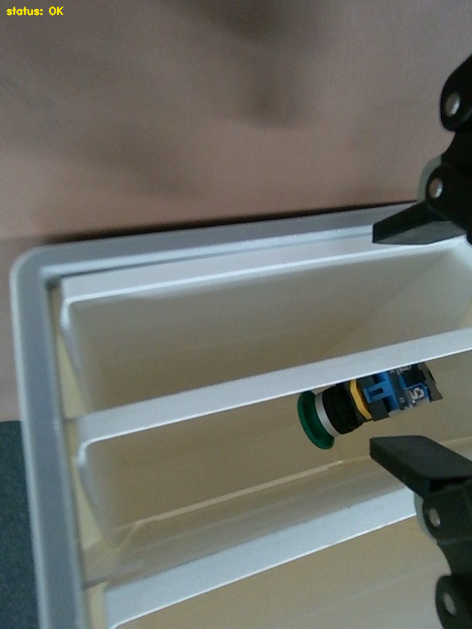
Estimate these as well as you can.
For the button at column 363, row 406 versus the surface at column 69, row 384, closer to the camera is the surface at column 69, row 384.
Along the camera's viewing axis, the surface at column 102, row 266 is 203 millimetres out.
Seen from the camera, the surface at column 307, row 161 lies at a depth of 191 millimetres.
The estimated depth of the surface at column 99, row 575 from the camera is 159 millimetres.
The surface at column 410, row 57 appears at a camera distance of 149 millimetres.
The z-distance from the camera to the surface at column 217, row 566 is 160 millimetres.
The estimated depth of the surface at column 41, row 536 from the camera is 151 millimetres.
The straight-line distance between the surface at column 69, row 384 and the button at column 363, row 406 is 157 millimetres.
